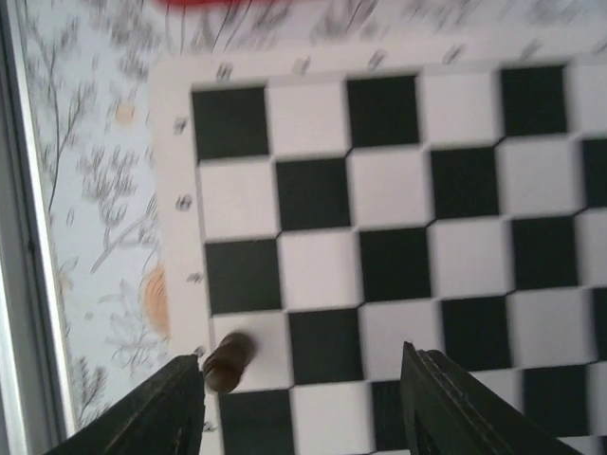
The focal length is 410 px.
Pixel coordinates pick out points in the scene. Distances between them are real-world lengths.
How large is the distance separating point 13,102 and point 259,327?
0.164 metres

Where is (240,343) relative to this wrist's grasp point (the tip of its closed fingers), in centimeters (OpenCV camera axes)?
(-3.2, 2.0, 9.7)

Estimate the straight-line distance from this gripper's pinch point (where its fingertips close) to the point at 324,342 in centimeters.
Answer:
10.7

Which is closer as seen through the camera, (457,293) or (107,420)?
(107,420)

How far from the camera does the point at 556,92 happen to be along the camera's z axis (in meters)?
0.198

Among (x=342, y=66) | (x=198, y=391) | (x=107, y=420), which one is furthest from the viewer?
(x=342, y=66)

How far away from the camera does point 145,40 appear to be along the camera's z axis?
19.8 cm

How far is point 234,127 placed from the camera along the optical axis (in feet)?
0.650

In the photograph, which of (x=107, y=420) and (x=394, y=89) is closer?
(x=107, y=420)

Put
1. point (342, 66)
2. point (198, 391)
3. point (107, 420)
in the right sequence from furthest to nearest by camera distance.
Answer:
point (342, 66) → point (198, 391) → point (107, 420)

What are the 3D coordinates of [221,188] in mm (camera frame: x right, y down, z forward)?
(-40, -19, 198)

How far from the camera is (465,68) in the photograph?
19.8 cm

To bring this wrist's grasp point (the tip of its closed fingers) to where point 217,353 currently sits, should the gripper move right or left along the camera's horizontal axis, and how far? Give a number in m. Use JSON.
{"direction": "left", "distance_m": 0.037}

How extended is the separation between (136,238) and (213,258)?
40 mm

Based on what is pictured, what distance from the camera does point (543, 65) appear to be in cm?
19.8

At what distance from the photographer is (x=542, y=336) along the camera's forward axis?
199mm

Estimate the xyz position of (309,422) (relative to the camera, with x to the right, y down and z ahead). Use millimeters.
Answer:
(3, 96, 199)

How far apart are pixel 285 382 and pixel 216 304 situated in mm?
51

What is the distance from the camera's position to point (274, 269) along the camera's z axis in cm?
19.9

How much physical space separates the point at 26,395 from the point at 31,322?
0.116 ft

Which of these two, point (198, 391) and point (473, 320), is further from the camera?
point (473, 320)

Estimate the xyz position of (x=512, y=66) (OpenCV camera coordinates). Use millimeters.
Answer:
(102, -78, 198)

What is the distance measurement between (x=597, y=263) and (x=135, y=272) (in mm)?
228

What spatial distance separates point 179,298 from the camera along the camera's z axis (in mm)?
199

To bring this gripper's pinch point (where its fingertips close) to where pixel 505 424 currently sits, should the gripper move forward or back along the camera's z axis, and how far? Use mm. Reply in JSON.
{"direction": "back", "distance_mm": 36}

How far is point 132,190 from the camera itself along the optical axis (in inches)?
7.85

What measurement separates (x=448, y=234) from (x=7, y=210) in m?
0.219
